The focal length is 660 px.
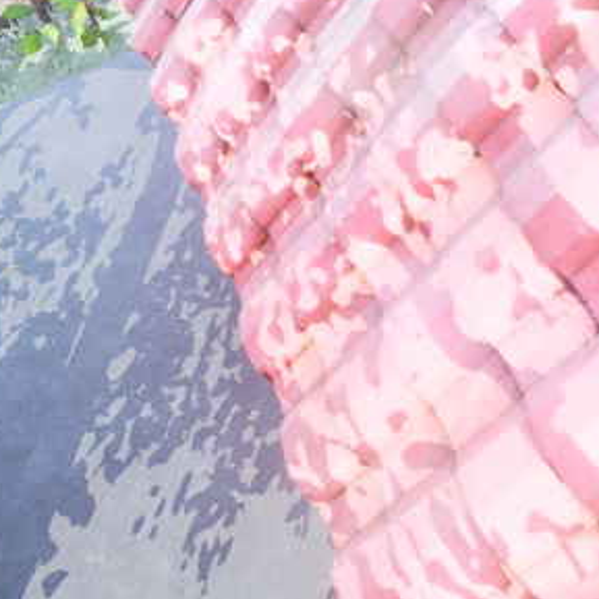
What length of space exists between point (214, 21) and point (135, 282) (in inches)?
178

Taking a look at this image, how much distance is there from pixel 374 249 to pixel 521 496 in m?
1.19

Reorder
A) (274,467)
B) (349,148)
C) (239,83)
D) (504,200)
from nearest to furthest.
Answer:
(504,200) → (349,148) → (239,83) → (274,467)

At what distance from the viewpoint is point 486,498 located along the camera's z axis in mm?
2430

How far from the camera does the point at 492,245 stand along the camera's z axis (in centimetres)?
240

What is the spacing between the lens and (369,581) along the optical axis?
293cm

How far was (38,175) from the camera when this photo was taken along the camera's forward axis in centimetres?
925

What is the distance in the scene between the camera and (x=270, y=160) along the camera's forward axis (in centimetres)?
353

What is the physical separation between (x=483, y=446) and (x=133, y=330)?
19.5 ft

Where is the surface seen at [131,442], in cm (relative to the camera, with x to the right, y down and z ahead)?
(-156, 133, 738)

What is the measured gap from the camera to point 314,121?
3261mm

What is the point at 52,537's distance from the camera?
722cm

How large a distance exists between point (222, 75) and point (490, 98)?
6.64 feet

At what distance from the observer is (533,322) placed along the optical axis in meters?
2.35

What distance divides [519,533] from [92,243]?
7.13 metres

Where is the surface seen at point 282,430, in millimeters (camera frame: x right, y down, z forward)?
(-47, 600, 3425)

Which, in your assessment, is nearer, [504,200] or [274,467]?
[504,200]

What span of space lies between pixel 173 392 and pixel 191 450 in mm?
651

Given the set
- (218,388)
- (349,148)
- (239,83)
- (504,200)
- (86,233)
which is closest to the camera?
(504,200)

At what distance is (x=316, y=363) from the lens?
3372mm

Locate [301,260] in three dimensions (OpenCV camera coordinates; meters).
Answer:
(0.03, -0.21, 3.31)

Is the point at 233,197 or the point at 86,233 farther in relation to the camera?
the point at 86,233

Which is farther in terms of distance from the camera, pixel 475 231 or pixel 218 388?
pixel 218 388
